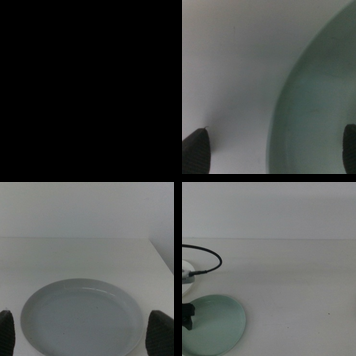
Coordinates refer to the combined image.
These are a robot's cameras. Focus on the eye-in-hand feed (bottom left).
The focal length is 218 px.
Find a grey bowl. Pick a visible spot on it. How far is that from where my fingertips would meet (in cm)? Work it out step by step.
Where the fingertips would meet: at (81, 326), depth ≈ 11.9 cm
Grey bowl: at (81, 312), depth ≈ 36.2 cm
Forward = object depth − fingertip depth = 36.2 − 11.9 = 24.3 cm
Right of the fingertips ≈ 1.4 cm
Down from the fingertips ≈ 4.2 cm
Distance = √(forward² + right² + down²) = √(24.3² + 1.4² + 4.2²) = 24.7 cm
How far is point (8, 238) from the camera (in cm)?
61.5
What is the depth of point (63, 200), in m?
0.577
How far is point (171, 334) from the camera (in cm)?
9.2
